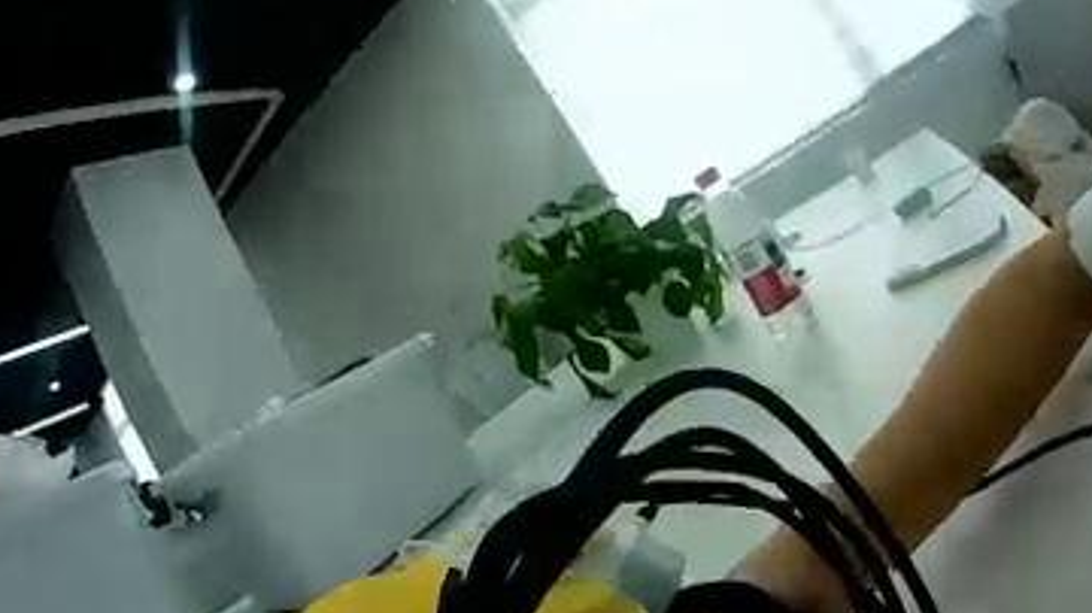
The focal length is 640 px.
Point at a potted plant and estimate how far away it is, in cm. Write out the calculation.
Pixel: (580, 262)
Edge pixels: (549, 205), (651, 348)
Apparent size = sqrt((651 - 549)**2 + (348 - 205)**2) = 176 px
Physical size ~ 30.5 cm
Depth = focal length * physical size / apparent size = 640 * 30.5 / 176 = 110.9 cm
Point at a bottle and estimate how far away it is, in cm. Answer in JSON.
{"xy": [741, 232], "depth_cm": 71.4}
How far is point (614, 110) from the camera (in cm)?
265.4
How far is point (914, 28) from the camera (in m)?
1.843
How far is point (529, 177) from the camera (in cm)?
293.9
